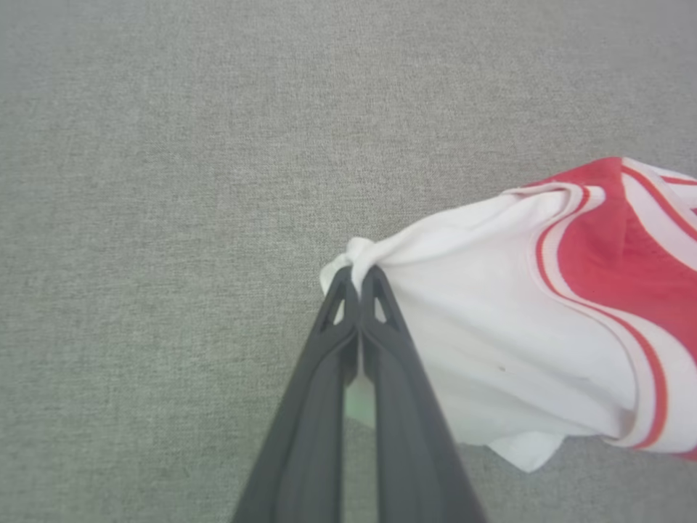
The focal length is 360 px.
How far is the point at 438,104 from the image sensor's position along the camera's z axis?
0.201 meters

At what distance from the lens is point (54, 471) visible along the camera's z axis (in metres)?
0.144

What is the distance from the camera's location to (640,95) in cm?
20.8

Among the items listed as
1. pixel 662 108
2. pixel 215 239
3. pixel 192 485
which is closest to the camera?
pixel 192 485

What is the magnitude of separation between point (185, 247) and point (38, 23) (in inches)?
8.54

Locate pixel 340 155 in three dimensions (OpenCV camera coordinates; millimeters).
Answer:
(-4, -56, 188)

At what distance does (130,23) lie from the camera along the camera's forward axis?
0.233m

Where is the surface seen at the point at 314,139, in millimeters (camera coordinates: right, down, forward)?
(-18, -66, 192)

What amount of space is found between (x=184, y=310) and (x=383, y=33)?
0.208 metres

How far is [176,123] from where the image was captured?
19.7 centimetres

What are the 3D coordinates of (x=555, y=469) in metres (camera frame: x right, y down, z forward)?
(0.087, 0.088, 0.142)

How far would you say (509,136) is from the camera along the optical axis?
0.634 feet

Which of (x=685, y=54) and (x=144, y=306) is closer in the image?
(x=144, y=306)

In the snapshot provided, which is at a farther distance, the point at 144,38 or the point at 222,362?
the point at 144,38

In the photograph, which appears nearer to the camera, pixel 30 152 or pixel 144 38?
pixel 30 152

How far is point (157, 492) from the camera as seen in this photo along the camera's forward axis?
0.141m

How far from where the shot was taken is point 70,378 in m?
0.153

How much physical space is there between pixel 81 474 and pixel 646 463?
0.235m

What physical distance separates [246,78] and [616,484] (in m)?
0.277

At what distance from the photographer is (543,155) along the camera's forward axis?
189mm

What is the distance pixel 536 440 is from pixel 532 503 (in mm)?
31

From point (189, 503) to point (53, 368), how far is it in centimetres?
8.1

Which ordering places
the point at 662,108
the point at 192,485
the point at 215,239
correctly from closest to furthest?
1. the point at 192,485
2. the point at 215,239
3. the point at 662,108
